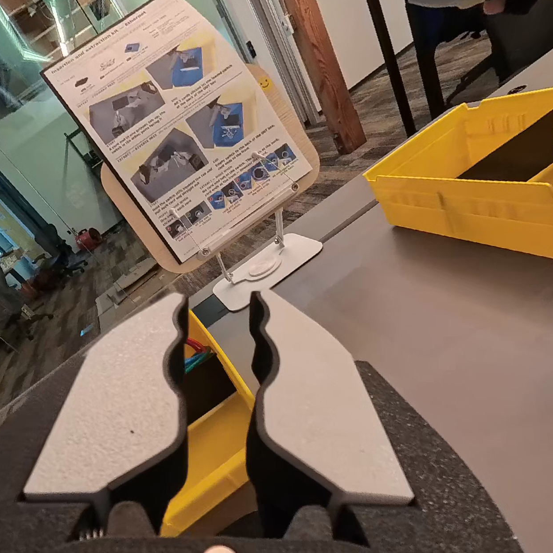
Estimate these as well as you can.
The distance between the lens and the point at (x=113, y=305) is 337 centimetres.
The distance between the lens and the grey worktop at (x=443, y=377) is 39 centimetres.
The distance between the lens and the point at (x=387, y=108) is 396 centimetres.
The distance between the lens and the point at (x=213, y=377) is 47 centimetres.
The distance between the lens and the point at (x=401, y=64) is 512 centimetres.
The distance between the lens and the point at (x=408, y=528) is 6 centimetres.
